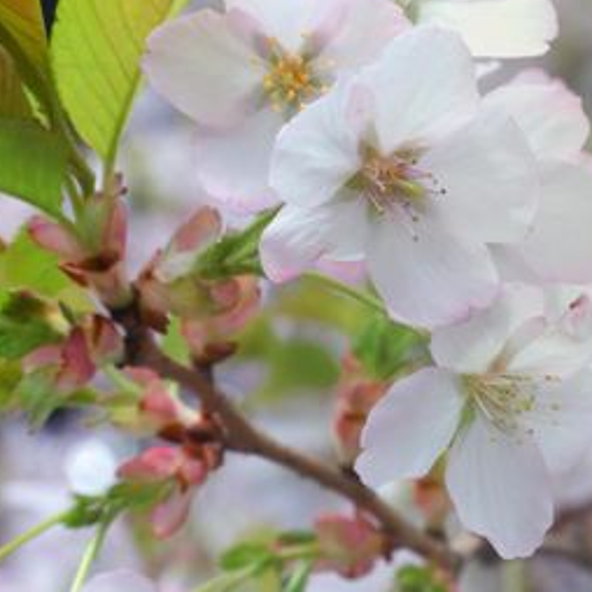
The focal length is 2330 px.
Need depth of the flower center seen at (395, 182) from the camera. In cm, please. -> about 28.9 cm
Q: distance between the pink-tinged petal seen at (497, 24) and the twig seen at (280, 450)? In cm, please. -> about 6.9 cm
How wide must the gripper open to fit around the cherry blossom seen at (404, 182)? In cm, please. -> about 3.5 cm
